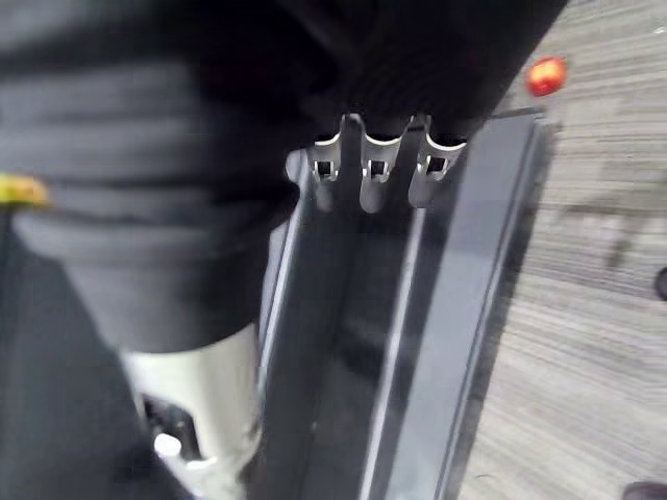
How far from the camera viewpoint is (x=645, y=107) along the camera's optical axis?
49.5 cm

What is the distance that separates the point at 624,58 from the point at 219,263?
2.536 feet

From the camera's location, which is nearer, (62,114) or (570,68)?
(62,114)

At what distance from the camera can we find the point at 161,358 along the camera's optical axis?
8.5 cm

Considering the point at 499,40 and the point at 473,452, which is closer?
the point at 499,40

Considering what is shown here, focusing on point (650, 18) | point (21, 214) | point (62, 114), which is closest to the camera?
point (62, 114)

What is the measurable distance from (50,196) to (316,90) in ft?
0.212

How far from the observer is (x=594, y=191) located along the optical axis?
53.8cm

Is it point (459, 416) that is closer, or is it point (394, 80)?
point (394, 80)

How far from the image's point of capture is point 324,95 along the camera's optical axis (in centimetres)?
6.5

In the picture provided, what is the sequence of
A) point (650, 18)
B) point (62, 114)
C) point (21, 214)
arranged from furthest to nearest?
point (650, 18) > point (21, 214) > point (62, 114)

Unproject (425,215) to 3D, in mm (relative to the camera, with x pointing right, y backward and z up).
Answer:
(191, -601, 89)

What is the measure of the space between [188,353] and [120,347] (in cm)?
1.9

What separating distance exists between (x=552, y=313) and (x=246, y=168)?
662 mm

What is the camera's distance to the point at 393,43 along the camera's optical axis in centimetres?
6.1

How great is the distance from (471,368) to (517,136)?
382mm

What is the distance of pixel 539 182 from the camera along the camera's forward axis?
597 millimetres

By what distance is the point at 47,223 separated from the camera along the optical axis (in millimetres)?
72

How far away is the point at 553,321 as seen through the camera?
0.559 metres

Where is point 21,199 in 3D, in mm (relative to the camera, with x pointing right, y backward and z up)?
(-84, -86, 17)

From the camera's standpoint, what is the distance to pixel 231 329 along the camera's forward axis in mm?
87

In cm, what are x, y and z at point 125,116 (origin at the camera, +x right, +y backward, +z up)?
(-3.2, -5.0, 2.3)

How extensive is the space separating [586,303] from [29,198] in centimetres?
69.1
